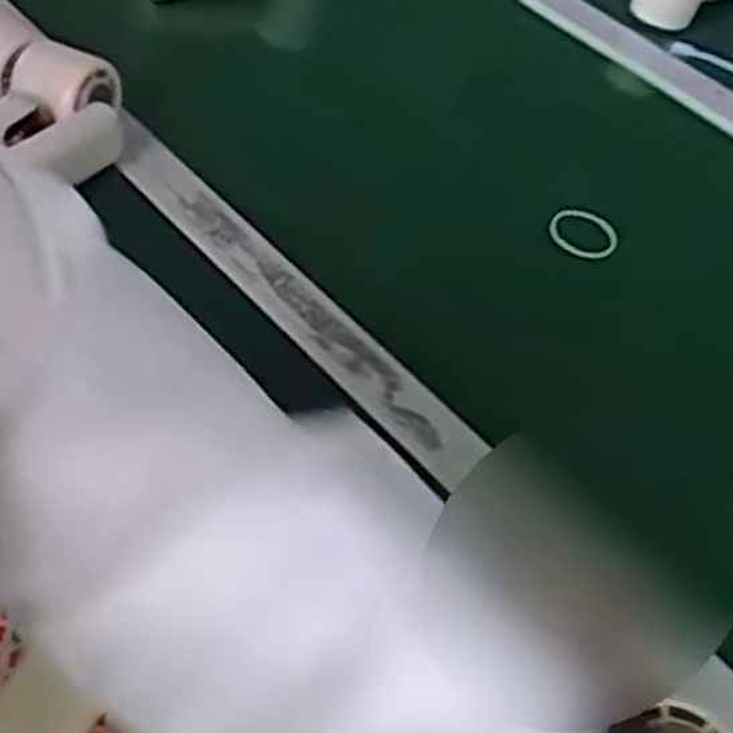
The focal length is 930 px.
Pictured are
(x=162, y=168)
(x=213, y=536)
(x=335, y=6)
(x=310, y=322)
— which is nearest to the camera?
(x=213, y=536)

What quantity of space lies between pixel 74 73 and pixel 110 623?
0.495 meters

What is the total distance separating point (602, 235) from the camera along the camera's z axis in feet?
2.213

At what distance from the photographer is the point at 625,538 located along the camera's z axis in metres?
0.565

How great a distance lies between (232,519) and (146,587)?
32 millimetres

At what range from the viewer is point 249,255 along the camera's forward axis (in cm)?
61.2

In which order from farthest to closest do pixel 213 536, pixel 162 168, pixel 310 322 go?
1. pixel 162 168
2. pixel 310 322
3. pixel 213 536

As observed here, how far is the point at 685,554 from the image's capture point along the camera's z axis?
1.842 ft

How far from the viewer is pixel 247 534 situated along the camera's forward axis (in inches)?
9.28

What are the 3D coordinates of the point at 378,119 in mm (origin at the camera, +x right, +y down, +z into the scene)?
(10, -226, 878)

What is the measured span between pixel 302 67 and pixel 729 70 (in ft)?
1.234

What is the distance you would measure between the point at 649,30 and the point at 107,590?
0.801 metres

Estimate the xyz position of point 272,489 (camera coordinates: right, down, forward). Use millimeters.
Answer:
(-24, 32, 239)

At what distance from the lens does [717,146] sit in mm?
847

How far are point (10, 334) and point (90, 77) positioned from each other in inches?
17.58

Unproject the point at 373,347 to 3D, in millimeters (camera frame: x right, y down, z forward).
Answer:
(3, -11, 575)

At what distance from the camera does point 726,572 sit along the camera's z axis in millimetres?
552

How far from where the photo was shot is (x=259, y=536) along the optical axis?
236mm

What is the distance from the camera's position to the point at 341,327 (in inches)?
22.93

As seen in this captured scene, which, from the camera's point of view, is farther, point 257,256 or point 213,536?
point 257,256

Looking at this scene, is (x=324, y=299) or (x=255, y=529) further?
(x=324, y=299)

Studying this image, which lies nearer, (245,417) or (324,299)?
(245,417)

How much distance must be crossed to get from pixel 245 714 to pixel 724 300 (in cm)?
80.7
